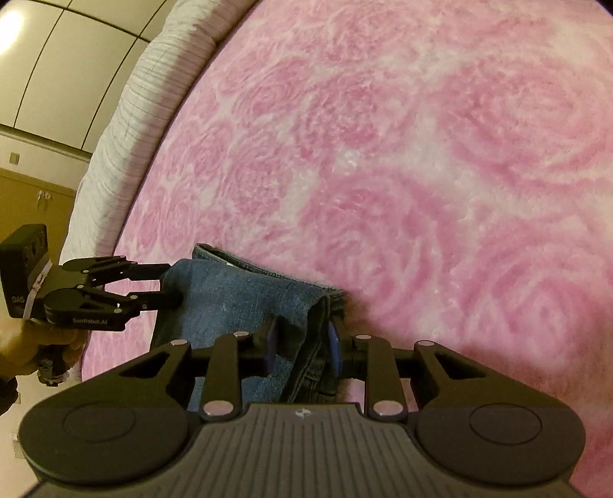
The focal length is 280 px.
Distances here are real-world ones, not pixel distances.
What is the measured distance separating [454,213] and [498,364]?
8.8cm

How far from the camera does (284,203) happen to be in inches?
9.43

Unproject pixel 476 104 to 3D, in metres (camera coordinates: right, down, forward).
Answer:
(0.116, -0.101, 0.141)

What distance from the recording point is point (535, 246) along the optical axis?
11.1cm

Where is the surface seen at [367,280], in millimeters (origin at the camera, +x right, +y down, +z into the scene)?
(42, 14, 175)

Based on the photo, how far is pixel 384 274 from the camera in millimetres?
168

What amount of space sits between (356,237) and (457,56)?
166 mm

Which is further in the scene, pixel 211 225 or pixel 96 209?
pixel 96 209

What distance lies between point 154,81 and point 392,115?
55.1 centimetres

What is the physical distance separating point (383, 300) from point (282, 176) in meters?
0.15

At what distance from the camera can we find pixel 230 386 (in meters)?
0.07

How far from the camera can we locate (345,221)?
0.20 meters

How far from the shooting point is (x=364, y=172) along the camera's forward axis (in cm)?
19.3

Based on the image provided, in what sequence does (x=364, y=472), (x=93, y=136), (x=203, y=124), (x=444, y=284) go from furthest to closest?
(x=93, y=136) → (x=203, y=124) → (x=444, y=284) → (x=364, y=472)

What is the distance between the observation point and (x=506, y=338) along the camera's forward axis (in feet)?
0.37

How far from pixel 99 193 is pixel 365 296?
2.254 feet

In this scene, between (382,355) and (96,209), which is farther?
(96,209)

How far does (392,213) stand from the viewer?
0.17 metres

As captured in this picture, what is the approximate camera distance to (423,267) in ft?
0.50

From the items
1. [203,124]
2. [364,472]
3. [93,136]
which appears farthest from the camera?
[93,136]

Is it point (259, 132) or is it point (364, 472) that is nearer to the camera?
point (364, 472)

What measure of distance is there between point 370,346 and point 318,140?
192 mm

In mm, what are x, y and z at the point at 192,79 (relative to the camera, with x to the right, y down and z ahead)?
(-237, -391, 501)
